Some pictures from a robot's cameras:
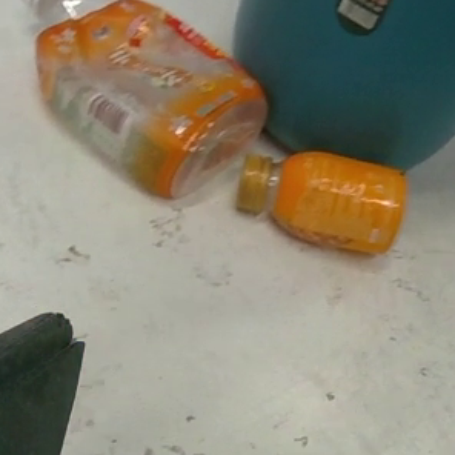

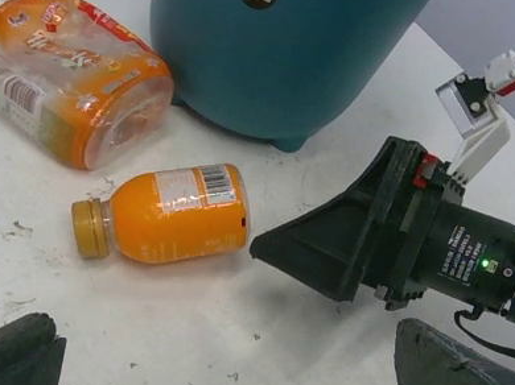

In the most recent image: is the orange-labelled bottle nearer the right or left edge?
Left.
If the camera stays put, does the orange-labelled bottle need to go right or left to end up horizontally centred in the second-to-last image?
Left.
